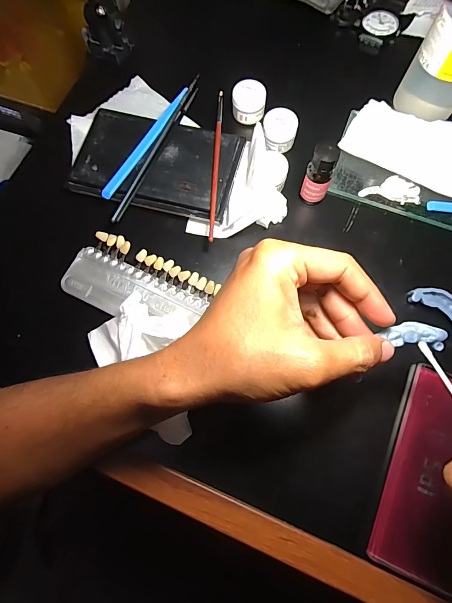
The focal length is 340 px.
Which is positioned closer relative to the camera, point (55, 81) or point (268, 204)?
point (268, 204)

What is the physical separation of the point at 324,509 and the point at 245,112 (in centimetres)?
36.4

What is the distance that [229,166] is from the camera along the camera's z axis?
31.8cm

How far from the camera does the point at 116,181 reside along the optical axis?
0.309 meters

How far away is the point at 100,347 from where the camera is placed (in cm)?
28.2

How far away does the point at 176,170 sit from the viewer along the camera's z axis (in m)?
0.315

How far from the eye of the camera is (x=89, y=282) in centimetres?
30.0

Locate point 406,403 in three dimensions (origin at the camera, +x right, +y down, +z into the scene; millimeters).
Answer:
(147, 83, 274)

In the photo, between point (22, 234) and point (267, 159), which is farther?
point (22, 234)

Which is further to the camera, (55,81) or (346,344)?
(55,81)

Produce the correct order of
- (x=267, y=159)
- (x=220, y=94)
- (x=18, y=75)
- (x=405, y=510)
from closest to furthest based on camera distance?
(x=405, y=510), (x=267, y=159), (x=220, y=94), (x=18, y=75)

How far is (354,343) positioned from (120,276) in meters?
0.207

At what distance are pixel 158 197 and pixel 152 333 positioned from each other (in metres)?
0.130

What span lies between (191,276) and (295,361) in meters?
0.156

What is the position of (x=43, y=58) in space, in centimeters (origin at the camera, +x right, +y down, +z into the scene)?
(-26.6, -35.3, 48.9)

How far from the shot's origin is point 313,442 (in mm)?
270

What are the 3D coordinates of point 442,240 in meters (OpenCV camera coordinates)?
(0.201, -0.057, 0.313)

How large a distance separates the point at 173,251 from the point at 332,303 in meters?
0.159

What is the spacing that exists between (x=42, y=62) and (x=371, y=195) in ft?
1.642

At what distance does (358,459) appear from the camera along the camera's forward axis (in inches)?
10.44

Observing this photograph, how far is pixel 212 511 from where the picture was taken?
253 millimetres

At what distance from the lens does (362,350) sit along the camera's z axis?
184 mm

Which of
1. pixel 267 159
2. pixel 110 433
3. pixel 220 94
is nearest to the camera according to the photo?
pixel 110 433
